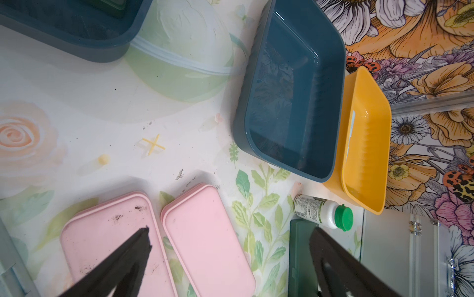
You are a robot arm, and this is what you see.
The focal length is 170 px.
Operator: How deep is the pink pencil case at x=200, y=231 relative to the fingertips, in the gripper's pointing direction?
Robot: About 0.096 m
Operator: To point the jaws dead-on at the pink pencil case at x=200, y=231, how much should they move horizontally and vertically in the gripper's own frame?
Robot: Left 0.045 m, then down 0.123 m
